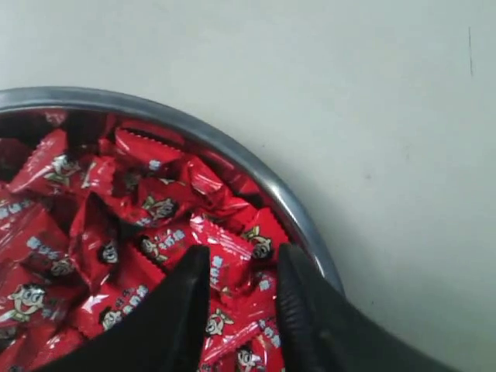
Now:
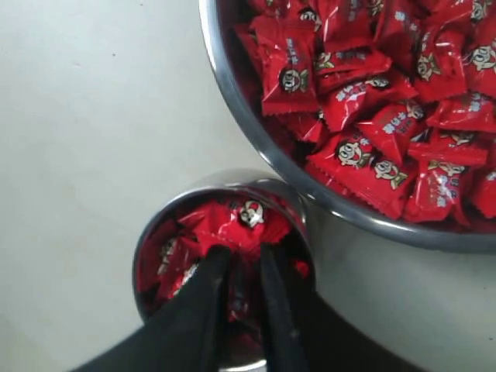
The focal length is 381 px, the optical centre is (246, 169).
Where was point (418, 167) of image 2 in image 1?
out of view
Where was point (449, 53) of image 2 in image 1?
out of view
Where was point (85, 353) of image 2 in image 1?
out of view
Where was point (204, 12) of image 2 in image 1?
out of view
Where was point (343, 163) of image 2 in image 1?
out of view
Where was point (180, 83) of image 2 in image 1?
out of view
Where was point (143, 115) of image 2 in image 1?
out of view
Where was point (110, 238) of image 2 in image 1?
out of view
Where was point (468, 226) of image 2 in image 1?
out of view
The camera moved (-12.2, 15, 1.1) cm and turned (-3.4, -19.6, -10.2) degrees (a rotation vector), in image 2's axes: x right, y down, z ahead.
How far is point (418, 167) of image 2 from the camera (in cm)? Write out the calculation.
In image 1: out of view, so can't triangulate
Estimated depth ≈ 17.9 cm
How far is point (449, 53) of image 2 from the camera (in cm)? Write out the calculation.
In image 1: out of view, so can't triangulate
Estimated depth ≈ 16.8 cm
